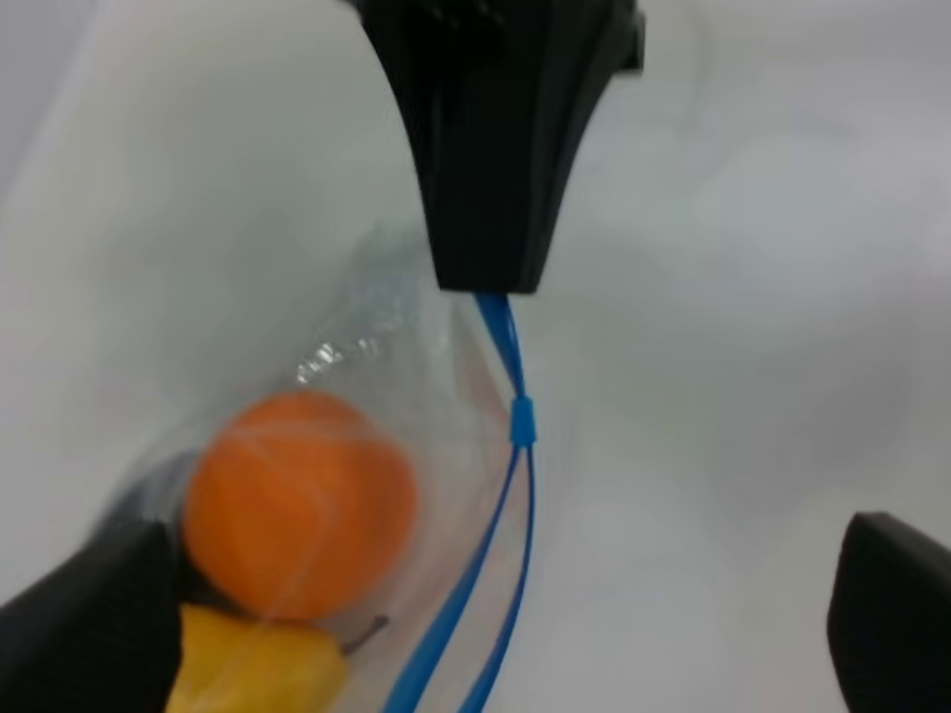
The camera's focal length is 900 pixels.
Q: you're the gripper. is the orange fruit at 299,507 less than 50 cm from your fingertips? Return a boolean.
A: True
